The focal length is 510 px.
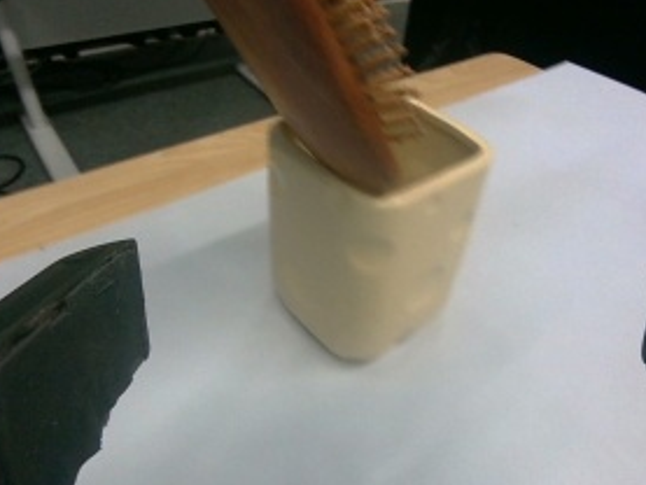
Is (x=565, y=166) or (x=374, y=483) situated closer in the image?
(x=374, y=483)

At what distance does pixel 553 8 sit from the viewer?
114.8 centimetres

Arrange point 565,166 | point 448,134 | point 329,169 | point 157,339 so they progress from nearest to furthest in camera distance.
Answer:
point 329,169
point 448,134
point 157,339
point 565,166

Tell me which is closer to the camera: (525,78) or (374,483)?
(374,483)

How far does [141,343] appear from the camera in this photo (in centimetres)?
8.9

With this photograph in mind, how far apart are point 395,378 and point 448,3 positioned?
1.35 m

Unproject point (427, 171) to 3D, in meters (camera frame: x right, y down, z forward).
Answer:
(0.055, -0.037, 0.262)

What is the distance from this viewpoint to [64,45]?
4.915 feet

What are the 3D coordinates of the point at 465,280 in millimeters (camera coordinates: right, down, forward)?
(91, 25, 320)

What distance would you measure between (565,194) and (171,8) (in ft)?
4.95

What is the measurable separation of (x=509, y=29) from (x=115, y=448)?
1.36 meters

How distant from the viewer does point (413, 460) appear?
0.23m

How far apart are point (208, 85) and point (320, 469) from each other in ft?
5.89

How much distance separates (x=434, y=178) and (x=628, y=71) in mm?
1060

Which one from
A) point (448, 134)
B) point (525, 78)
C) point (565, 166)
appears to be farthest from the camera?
point (525, 78)

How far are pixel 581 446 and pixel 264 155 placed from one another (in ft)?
1.06

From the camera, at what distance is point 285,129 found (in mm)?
228

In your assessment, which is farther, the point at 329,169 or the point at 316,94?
the point at 329,169

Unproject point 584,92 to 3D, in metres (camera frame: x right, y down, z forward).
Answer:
(0.287, -0.165, 0.540)

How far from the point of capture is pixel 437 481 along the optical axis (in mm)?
225

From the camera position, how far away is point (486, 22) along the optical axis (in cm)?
134.3

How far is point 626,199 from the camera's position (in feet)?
1.30

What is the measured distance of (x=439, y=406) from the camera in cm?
25.2
